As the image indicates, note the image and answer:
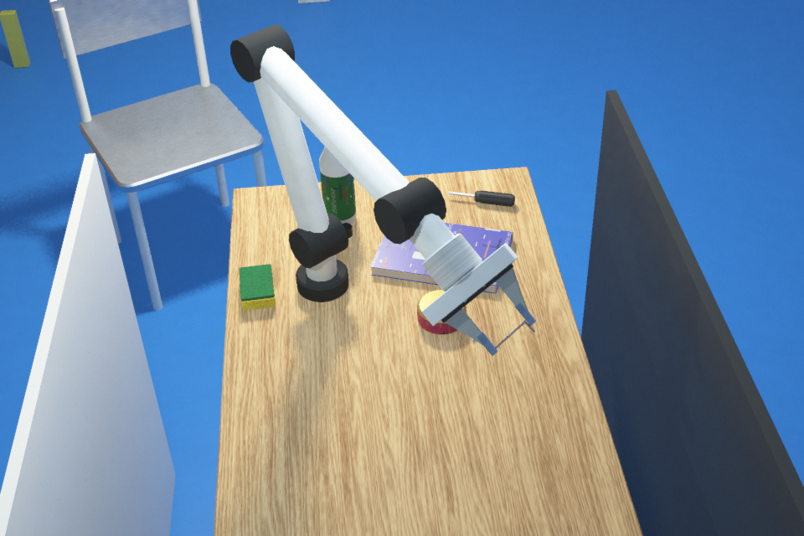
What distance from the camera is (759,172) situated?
12.222ft

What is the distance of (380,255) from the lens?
2008 mm

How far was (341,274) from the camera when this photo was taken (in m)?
1.945

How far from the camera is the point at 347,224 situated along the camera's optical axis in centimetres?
208.3

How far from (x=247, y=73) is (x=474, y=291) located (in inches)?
21.22

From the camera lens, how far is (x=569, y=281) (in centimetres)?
331.0

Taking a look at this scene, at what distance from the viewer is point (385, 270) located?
1982 millimetres

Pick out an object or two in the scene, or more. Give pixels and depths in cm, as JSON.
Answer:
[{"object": "sponge", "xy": [256, 287], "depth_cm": 193.4}, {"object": "screwdriver", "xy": [490, 198], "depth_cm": 213.8}]

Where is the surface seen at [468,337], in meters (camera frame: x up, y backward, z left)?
(-0.119, -1.858, -0.114)

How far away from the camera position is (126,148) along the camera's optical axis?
3.113 meters

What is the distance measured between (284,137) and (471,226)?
44.5 centimetres

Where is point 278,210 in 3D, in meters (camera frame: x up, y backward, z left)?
(0.114, -2.159, 0.245)

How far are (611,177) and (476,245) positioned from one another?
0.351 meters

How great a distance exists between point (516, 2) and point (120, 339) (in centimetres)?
305.3

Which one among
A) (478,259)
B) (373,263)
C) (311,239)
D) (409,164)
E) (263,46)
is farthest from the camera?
(409,164)

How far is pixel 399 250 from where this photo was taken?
201.6 cm

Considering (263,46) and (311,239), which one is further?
(311,239)

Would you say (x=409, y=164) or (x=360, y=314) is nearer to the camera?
(x=360, y=314)
